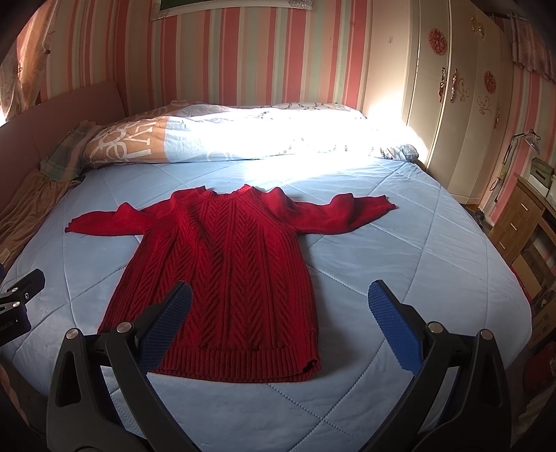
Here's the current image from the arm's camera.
Between the spot at [223, 130] and the sweater at [229, 261], the greater distance from the camera belongs to the spot at [223, 130].
Out of the spot at [291, 172] and the spot at [327, 381], the one further from the camera is the spot at [291, 172].
The camera sees the spot at [226, 148] at a depth of 84.5 centimetres.
